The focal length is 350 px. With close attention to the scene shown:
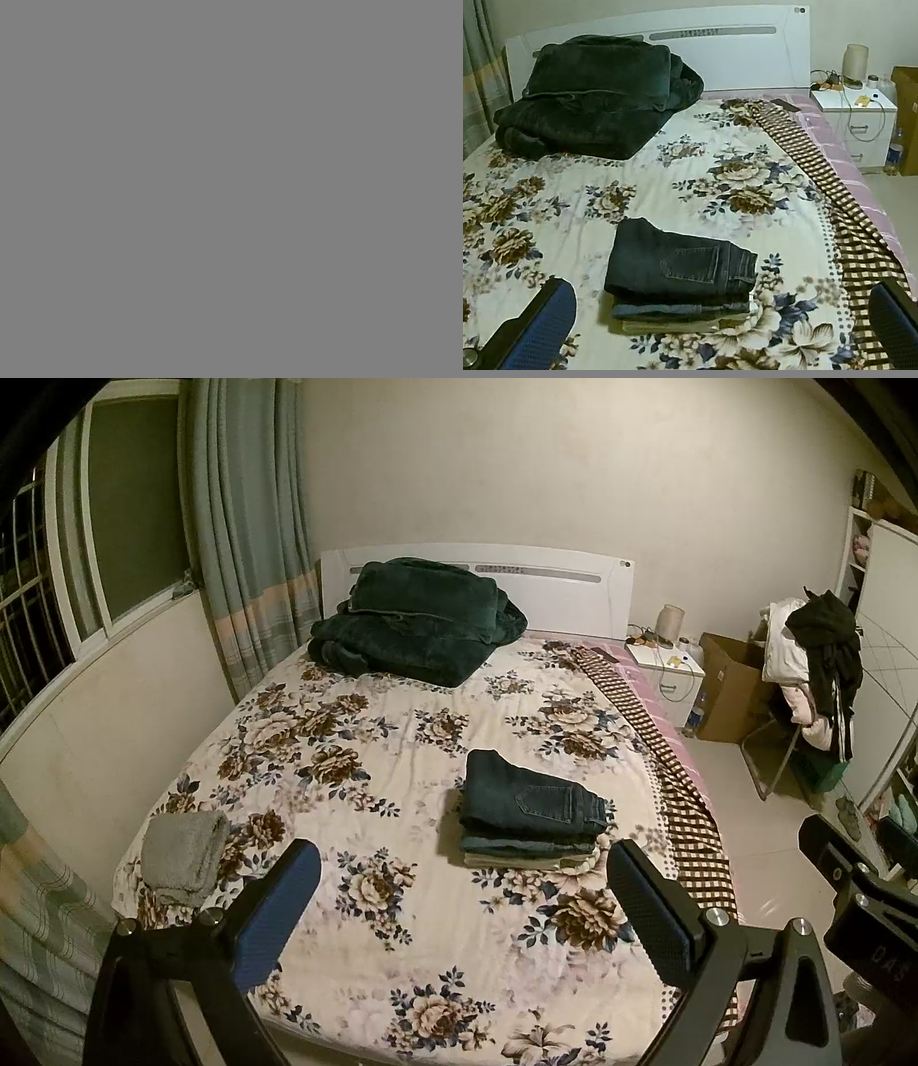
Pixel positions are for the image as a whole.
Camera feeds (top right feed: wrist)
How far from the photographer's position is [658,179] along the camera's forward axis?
1.189 metres

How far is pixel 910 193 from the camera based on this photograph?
1.709m

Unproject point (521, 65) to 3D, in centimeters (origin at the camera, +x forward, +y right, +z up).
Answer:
(180.5, -100.4, 68.4)

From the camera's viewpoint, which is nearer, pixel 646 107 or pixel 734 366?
pixel 734 366

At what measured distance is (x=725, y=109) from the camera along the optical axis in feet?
5.238

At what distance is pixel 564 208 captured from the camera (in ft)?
3.560

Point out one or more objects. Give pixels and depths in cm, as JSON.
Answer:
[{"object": "checked cloth", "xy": [861, 250], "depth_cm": 81.5}, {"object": "nightstand", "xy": [855, 129], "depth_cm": 166.5}]

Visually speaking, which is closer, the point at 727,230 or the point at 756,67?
the point at 727,230

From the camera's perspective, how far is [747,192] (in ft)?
3.534

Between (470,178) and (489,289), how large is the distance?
2.135ft

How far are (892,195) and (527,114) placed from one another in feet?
6.139

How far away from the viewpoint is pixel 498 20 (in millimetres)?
1681

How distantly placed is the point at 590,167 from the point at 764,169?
0.634m

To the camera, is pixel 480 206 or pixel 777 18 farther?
pixel 777 18

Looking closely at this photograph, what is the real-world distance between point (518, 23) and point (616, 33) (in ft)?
2.051

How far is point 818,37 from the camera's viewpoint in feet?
5.697

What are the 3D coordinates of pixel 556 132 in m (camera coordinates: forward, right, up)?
(1.316, -0.536, 0.205)

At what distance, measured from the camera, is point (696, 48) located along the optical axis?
1.718 meters
